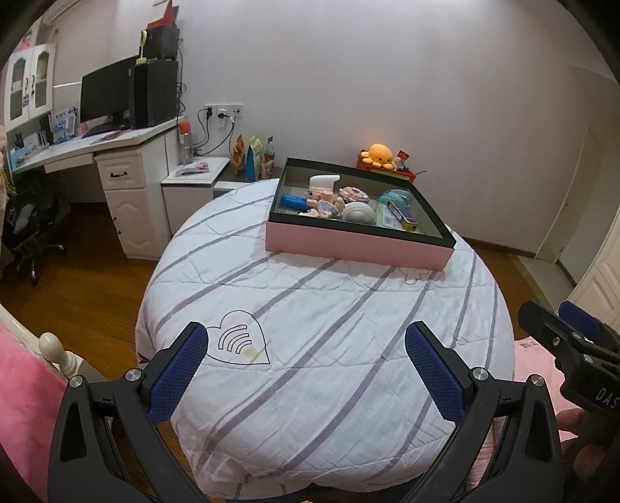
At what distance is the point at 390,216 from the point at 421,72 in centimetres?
133.9

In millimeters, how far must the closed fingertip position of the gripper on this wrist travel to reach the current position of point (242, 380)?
103

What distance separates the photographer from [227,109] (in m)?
1.15

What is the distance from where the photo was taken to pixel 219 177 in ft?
3.88

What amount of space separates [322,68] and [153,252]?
55.08 inches

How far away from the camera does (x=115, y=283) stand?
101.1 centimetres

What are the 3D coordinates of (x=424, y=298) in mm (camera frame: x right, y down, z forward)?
(160, 58, 287)

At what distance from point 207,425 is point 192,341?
0.411 ft

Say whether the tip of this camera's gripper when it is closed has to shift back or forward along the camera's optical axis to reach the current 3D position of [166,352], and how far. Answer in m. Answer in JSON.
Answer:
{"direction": "back", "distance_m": 0.052}

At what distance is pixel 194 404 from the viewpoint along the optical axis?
16.0cm

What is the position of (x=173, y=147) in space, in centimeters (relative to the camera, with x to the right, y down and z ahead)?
(-72.6, -60.0, 108.9)

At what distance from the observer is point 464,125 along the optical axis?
1.19 m

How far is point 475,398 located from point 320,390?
15.6cm

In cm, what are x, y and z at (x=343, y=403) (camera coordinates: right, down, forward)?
(3.4, 12.8, 17.5)

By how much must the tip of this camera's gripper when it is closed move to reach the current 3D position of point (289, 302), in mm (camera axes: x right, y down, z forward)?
(-16, 17, 125)

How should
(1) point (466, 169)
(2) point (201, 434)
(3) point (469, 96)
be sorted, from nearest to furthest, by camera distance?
(2) point (201, 434)
(3) point (469, 96)
(1) point (466, 169)

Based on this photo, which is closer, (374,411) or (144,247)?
(374,411)

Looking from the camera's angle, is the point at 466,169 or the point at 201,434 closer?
the point at 201,434

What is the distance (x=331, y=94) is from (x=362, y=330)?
1336 mm

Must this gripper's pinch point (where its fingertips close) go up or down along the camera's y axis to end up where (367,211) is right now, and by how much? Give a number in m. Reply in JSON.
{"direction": "up", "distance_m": 0.092}

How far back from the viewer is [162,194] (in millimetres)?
1082

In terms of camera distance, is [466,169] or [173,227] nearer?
[173,227]

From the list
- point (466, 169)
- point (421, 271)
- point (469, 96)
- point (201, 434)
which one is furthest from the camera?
point (466, 169)

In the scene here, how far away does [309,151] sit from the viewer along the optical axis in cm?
135.4

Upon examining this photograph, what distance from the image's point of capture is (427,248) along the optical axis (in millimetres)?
313

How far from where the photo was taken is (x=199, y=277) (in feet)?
0.85

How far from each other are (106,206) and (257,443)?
216.0 cm
